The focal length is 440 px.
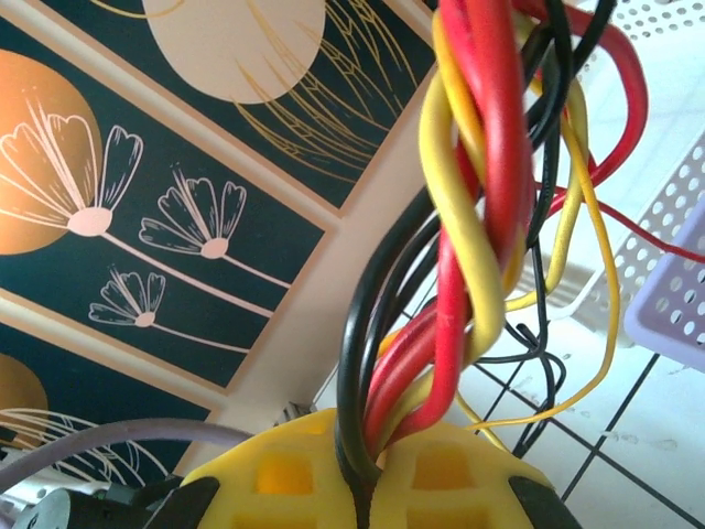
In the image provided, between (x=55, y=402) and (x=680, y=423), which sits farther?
(x=55, y=402)

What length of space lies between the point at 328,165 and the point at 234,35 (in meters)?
0.228

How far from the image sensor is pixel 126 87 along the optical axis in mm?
583

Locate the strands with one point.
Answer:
(474, 220)

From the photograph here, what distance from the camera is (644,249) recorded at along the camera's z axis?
0.311 m

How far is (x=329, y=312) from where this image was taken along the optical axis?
2.443 ft

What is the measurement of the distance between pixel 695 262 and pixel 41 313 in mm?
731

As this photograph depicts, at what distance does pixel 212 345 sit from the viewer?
692 mm

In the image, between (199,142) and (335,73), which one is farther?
(335,73)

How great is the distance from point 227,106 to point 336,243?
0.266 meters

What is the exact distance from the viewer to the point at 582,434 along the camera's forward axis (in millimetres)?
325

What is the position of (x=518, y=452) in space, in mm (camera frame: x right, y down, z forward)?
(138, 152, 359)

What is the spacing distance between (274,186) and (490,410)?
452 mm

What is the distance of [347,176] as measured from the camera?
71.2 cm

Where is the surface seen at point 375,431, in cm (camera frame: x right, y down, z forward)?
(0.4, 2.6, 6.8)

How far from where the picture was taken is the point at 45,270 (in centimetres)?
59.4

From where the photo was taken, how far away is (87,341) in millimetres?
630
